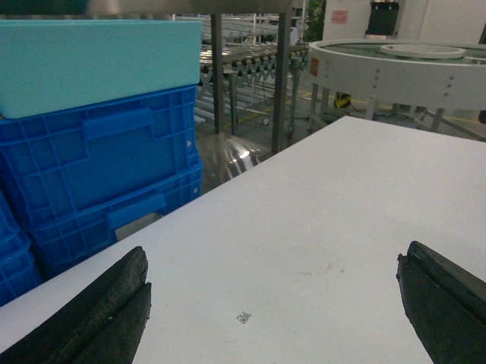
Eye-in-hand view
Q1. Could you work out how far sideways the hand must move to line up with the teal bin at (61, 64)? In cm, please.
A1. Left by 24.3 cm

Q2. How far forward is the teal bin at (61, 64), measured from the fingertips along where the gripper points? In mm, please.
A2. Approximately 339 mm

